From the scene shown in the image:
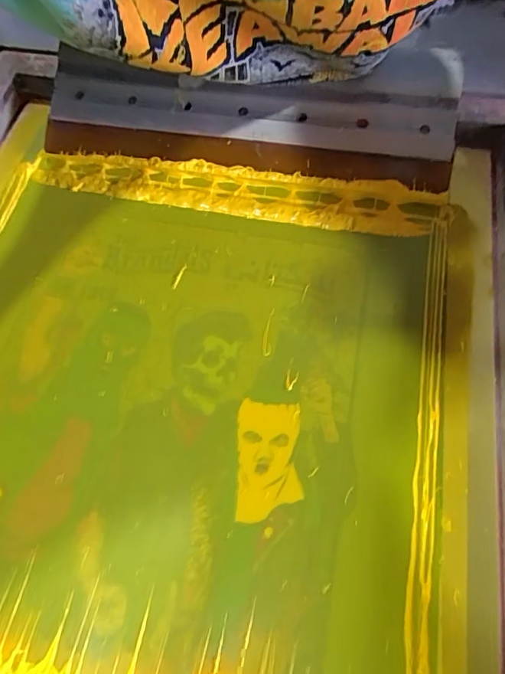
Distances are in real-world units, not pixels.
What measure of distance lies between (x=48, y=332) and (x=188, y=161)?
0.604ft

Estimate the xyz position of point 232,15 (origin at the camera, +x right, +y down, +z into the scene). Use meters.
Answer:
(-0.012, -0.192, 0.275)

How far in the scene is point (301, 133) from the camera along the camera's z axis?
385 mm

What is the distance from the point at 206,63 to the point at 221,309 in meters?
0.16

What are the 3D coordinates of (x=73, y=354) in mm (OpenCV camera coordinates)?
(-129, 13, 333)

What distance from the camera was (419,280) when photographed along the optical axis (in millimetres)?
347

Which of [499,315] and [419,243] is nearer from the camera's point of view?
[499,315]

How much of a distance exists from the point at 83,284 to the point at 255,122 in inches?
7.77

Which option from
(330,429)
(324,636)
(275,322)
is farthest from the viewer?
(275,322)

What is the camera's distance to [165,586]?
0.27 metres

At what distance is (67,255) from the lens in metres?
0.37

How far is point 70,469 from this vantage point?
0.976ft

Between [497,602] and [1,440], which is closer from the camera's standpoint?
[497,602]

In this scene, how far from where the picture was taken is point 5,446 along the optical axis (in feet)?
1.01

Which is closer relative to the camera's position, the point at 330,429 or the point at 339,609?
the point at 339,609

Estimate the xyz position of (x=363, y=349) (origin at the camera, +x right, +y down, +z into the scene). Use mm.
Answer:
(79, 9, 324)

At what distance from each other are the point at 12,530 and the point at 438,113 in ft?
1.41

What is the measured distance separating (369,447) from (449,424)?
2.20 inches

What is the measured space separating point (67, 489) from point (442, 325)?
27.8 centimetres

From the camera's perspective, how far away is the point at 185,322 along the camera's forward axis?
0.34 metres

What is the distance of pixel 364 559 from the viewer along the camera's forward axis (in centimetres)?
26.6

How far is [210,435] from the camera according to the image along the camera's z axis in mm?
304

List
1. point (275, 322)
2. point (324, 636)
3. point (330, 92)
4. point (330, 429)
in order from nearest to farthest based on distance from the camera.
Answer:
point (324, 636) → point (330, 429) → point (275, 322) → point (330, 92)
